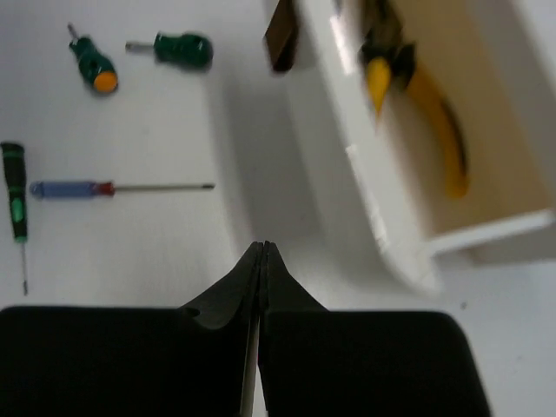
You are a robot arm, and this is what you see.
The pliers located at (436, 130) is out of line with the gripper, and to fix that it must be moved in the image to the left.
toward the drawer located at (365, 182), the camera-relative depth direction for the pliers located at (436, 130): closer
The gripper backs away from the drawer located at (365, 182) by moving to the left.
